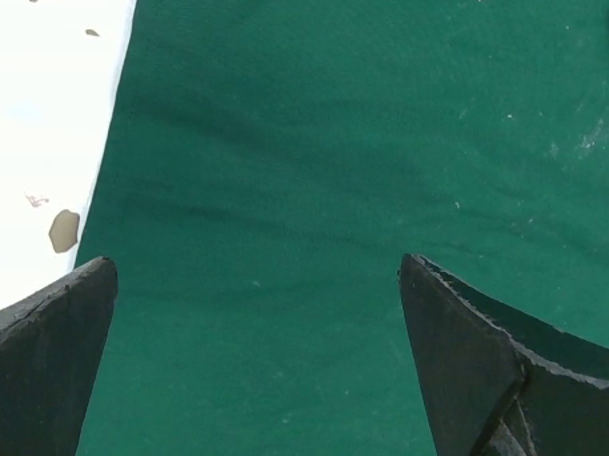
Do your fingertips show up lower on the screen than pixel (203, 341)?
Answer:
No.
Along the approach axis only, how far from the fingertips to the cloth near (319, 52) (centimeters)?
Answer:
11.3 centimeters.
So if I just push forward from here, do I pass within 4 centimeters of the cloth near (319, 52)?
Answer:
Yes.
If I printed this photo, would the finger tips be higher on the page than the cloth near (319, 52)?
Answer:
No.
